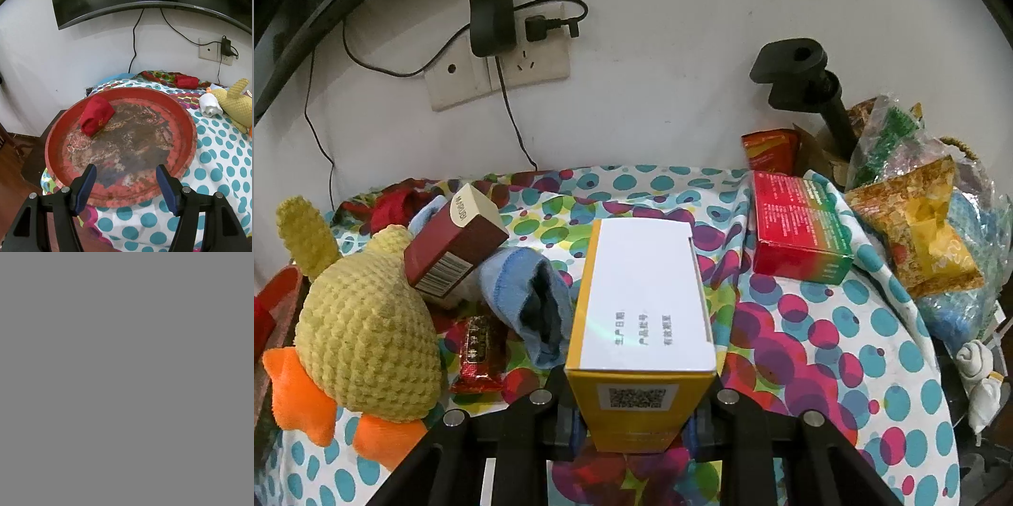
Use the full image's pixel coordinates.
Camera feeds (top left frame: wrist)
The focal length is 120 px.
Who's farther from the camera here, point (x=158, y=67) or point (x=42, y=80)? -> Point (x=42, y=80).
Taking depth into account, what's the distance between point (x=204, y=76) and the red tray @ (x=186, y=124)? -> 33.6 centimetres.
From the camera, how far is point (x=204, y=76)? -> 39.6 centimetres.
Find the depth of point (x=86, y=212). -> 14.5 centimetres.
